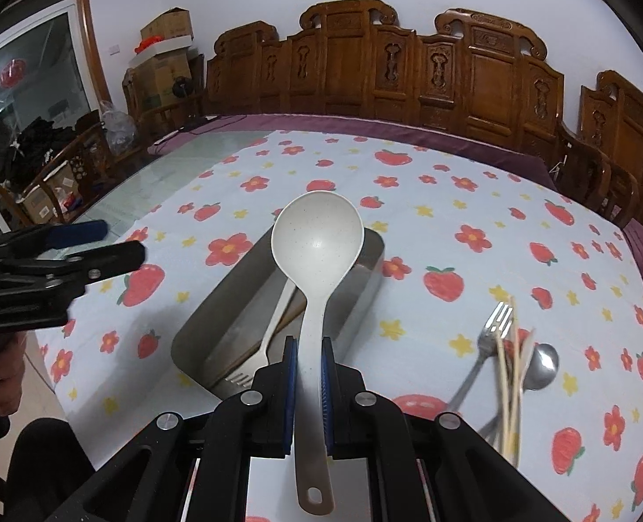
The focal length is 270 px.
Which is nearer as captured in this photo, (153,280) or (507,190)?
(153,280)

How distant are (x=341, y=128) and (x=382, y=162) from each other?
25.33 inches

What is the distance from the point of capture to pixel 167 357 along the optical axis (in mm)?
239

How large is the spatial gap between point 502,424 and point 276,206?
1.353 feet

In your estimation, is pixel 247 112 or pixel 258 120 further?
pixel 247 112

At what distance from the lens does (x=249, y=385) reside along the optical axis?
216mm

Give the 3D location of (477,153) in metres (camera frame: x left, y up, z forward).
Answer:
(-0.592, 0.413, 0.844)

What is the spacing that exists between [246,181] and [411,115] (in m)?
0.949

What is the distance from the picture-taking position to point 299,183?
18.60 inches

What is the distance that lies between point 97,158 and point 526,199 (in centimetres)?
181.0

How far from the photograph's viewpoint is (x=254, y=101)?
4.692 feet

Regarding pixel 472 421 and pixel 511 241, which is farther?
pixel 511 241

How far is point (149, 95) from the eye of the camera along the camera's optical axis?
133.2 centimetres

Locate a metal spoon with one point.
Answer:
(542, 365)

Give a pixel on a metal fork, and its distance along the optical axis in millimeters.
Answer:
(485,348), 222 millimeters

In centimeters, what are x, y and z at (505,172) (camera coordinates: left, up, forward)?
(-42.6, 21.3, 49.9)

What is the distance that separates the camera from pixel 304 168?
0.517 meters

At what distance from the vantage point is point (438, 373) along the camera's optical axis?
21.2cm

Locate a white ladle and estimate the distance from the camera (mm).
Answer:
(316, 247), 157 mm

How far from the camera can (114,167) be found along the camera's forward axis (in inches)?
47.95
